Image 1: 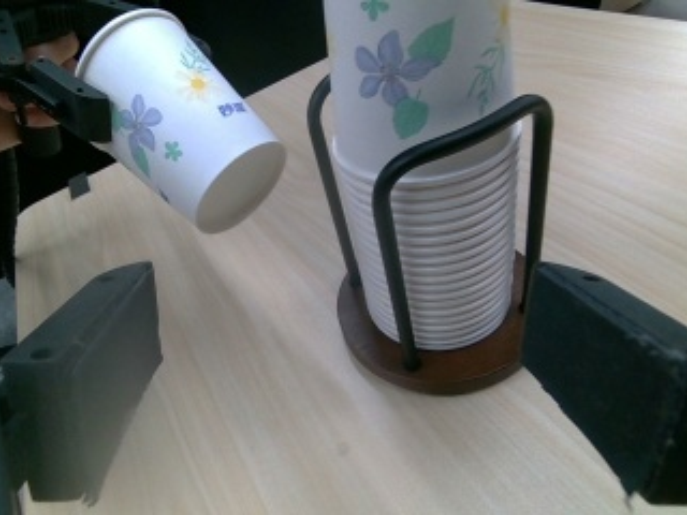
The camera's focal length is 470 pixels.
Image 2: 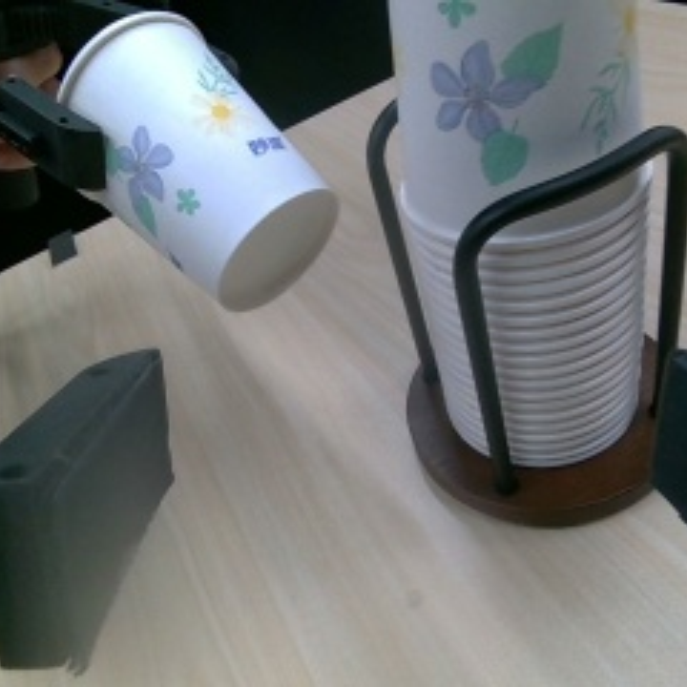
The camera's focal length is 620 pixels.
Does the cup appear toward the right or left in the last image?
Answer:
left
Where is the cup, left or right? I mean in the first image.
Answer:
left
